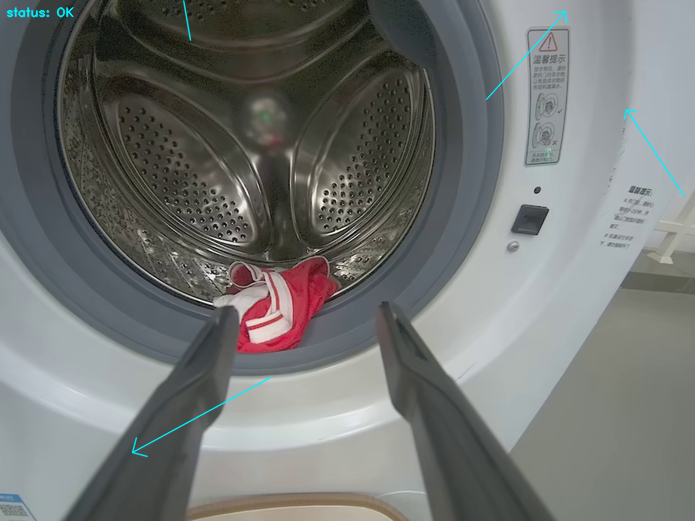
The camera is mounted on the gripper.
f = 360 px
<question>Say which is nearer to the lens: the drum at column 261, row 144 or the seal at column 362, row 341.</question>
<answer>That's the seal.</answer>
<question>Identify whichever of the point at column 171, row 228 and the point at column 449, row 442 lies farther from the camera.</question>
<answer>The point at column 171, row 228 is further away.</answer>
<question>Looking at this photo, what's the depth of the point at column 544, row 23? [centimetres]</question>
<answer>About 20.8 centimeters from the camera.</answer>
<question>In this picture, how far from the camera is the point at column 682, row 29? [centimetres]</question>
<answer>Depth: 20.6 centimeters.</answer>
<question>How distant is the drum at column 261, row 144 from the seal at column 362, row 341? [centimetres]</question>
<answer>I'd say 37.7 centimeters.</answer>
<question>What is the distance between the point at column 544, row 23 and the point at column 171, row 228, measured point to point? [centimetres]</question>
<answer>Roughly 56.6 centimeters.</answer>
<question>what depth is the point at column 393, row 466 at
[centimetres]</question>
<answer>36.7 centimeters.</answer>
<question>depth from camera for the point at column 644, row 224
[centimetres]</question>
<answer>Close to 26.6 centimeters.</answer>
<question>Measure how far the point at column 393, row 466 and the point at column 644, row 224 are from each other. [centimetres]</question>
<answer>The distance is about 31.3 centimeters.</answer>
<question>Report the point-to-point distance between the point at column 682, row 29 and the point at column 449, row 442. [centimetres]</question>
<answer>Just about 27.6 centimeters.</answer>
